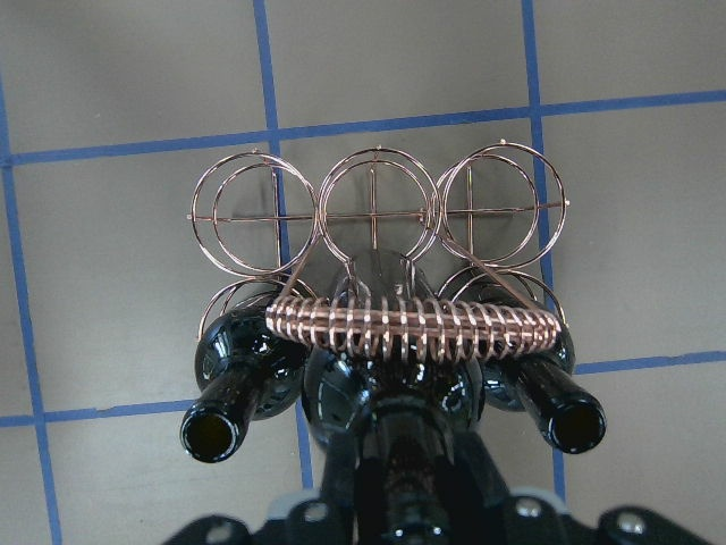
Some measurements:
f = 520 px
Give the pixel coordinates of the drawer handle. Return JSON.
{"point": null}
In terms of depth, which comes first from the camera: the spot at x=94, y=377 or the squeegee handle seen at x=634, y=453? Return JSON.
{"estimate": null}
Can you see the coil-wrapped handle? Return JSON.
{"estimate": true}
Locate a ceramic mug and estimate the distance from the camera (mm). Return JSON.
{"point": null, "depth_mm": null}
